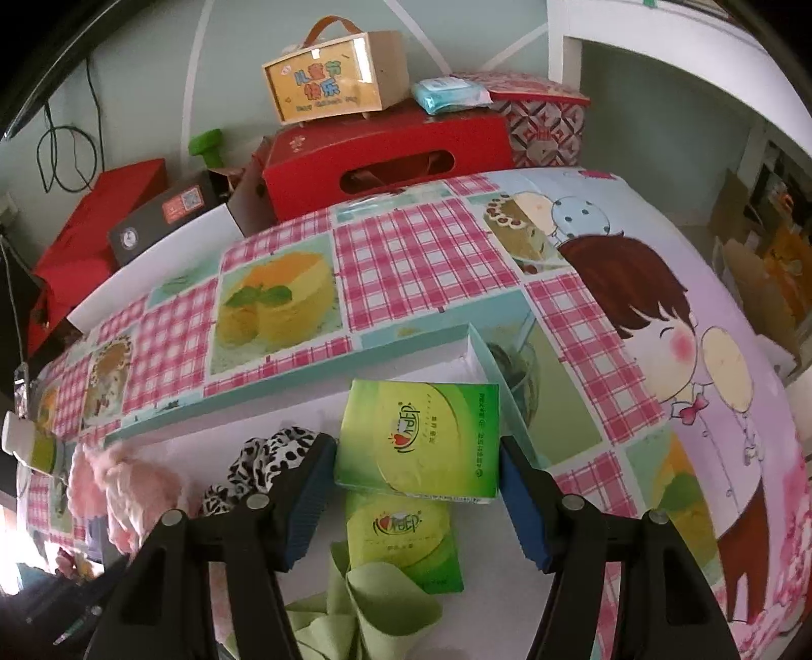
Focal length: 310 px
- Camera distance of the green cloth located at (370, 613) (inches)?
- About 3.6in.
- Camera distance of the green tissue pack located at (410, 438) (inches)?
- About 4.6in.
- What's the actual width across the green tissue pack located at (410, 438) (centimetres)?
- roughly 6.2cm
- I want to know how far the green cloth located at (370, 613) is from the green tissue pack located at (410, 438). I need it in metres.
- I'd say 0.075m.
